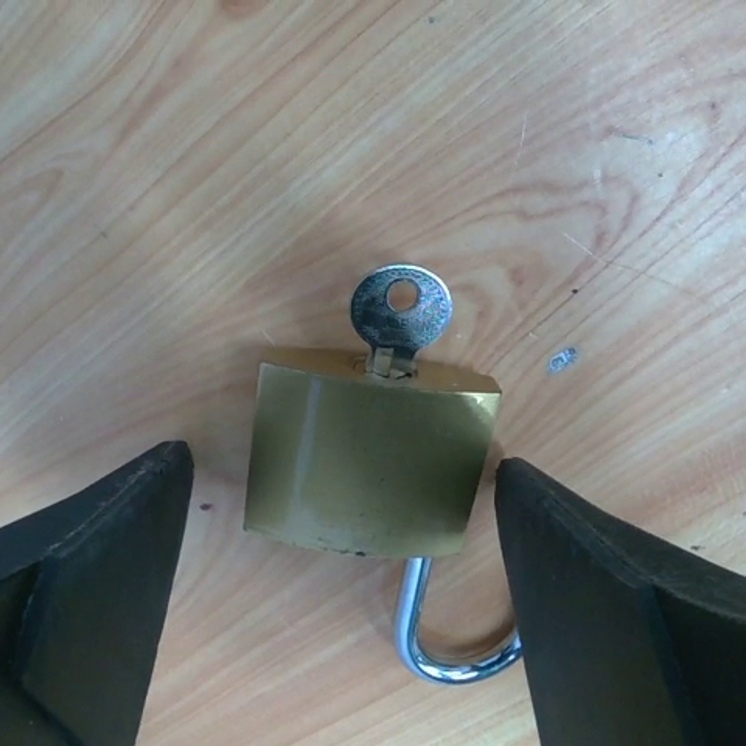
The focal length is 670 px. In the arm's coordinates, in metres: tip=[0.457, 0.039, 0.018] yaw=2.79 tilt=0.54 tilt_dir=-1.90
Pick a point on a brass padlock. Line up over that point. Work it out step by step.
Brass padlock: pixel (375, 420)
Going straight down, the gripper lands at: (341, 463)
Gap right in the picture ≈ 0.007 m
Gap up in the picture ≈ 0.016 m
Picture right, in the arm's axes = (cos(yaw), sin(yaw)) = (cos(2.79), sin(2.79)) = (-0.939, 0.344)
Picture up, in the arm's axes = (-sin(yaw), cos(yaw)) = (-0.344, -0.939)
Move = gap right × picture right + gap up × picture up = 0.007 × (-0.939, 0.344) + 0.016 × (-0.344, -0.939) = (-0.012, -0.013) m
Goal = tip + move = (0.457, 0.039) + (-0.012, -0.013) = (0.445, 0.026) m
Length of the move = √((-0.012)² + (-0.013)²) = 0.018 m
Already lined up (within 0.02 m)? 0.018 < 0.02, so yes
